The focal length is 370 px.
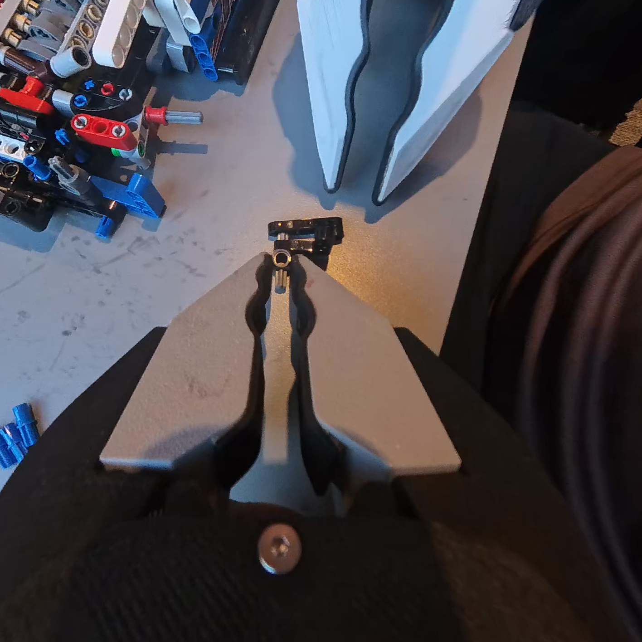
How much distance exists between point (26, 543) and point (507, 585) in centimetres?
6.7

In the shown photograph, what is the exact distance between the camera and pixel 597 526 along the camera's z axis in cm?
16.5

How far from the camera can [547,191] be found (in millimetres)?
261

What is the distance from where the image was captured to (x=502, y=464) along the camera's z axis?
7.0 centimetres

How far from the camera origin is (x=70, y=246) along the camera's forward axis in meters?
0.14

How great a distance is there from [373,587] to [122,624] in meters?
0.03

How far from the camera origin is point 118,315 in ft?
0.47

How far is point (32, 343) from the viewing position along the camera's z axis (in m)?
0.14

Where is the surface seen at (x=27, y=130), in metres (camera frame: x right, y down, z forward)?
(-0.113, -0.074, 0.124)

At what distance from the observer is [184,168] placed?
15.5 centimetres

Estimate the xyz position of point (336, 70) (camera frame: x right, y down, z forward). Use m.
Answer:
(0.005, -0.086, 0.119)

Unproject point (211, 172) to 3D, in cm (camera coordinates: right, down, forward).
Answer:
(-5.0, -6.8, 15.6)

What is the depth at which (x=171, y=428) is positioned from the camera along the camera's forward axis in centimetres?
6.9

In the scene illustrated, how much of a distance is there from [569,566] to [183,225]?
0.15 metres

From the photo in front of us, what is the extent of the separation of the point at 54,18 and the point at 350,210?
0.14 meters

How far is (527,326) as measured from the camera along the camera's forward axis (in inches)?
8.19

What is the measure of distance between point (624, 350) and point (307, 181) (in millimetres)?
151

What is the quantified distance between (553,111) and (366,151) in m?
0.91
